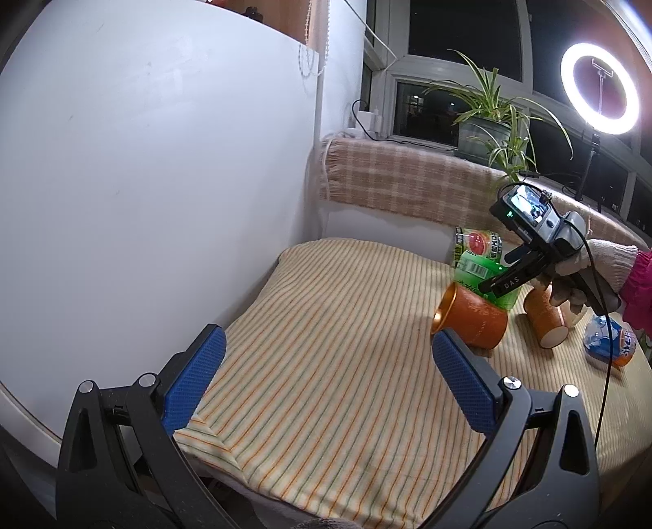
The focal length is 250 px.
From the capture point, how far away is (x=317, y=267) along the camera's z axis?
15.89 inches

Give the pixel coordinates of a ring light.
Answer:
[599,90]

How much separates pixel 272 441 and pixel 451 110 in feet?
4.401

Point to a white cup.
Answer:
[577, 318]

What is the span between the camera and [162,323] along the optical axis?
0.242 metres

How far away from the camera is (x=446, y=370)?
8.8cm

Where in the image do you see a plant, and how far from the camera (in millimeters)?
(489, 122), 423 millimeters

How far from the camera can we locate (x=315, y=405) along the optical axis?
0.199 m

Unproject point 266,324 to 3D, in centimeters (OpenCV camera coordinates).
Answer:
(-7.1, 7.9, 28.3)

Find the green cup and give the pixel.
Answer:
[483,277]

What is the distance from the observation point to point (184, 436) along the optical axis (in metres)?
0.147

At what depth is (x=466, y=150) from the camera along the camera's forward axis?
49.5 cm

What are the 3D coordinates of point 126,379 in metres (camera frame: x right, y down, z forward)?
(-0.223, 0.136, 0.187)

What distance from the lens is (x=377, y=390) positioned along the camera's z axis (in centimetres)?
21.8

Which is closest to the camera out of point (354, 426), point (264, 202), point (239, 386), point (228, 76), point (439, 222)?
point (354, 426)

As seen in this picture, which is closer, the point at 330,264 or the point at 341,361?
the point at 341,361

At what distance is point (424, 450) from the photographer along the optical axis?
158mm

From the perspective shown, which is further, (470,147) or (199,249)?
(470,147)

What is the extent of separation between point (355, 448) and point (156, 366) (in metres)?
0.244

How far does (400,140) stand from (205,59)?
106.7cm

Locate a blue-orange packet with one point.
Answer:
(598, 346)

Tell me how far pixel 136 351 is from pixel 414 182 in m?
0.520

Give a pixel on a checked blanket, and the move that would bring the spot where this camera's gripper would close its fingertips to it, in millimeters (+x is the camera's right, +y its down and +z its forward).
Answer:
(408, 183), offset (160, -180, 328)
